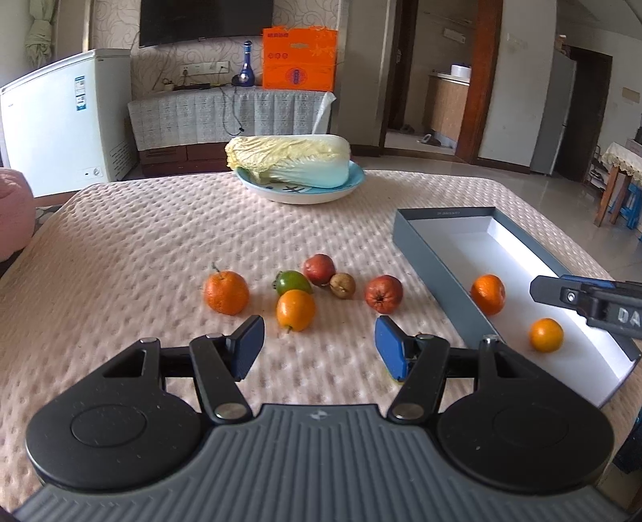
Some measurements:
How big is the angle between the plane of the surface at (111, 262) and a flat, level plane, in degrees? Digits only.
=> 0
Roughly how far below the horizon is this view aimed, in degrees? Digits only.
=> 37
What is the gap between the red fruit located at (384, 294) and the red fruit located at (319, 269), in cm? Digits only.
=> 3
